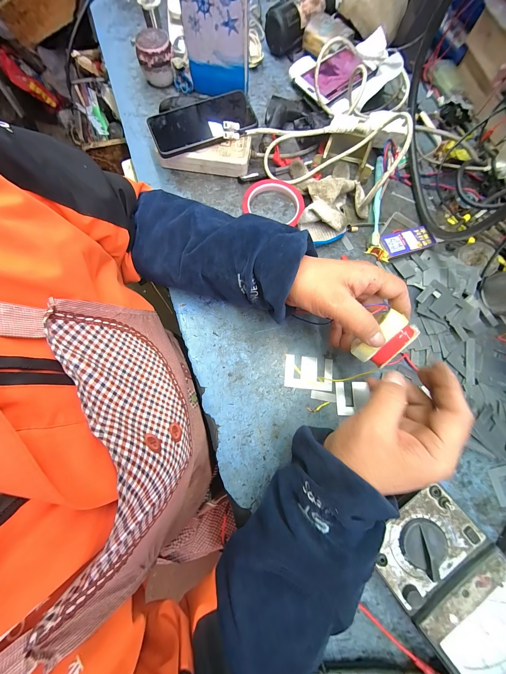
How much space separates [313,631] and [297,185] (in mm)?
540

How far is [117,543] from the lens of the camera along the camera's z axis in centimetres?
15.7

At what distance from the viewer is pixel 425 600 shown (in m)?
0.237

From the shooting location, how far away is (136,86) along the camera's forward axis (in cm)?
45.3

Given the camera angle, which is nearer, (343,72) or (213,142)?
(213,142)

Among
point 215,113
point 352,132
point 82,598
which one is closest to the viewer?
point 82,598

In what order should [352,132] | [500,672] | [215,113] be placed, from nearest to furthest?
1. [500,672]
2. [352,132]
3. [215,113]

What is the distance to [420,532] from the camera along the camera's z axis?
0.802ft

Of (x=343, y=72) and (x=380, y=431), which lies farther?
(x=343, y=72)

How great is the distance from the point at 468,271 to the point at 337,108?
0.356 metres

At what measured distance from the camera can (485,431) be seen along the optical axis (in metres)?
0.301

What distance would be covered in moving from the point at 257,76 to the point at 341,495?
27.35 inches

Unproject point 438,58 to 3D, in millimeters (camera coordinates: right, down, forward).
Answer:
(348, -525, 452)

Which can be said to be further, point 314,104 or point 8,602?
point 314,104

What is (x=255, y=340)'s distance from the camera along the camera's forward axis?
34.5 centimetres

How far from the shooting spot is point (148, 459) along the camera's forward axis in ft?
0.561

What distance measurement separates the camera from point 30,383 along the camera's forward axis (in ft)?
0.475

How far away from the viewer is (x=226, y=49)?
38.0 centimetres

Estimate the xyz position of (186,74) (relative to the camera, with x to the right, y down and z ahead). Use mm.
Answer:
(-119, -468, 429)

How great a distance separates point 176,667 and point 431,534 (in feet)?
0.837

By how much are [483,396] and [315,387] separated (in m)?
0.227

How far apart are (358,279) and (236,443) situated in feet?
0.793

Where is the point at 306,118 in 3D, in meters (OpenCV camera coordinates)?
(0.093, -0.381, 0.419)
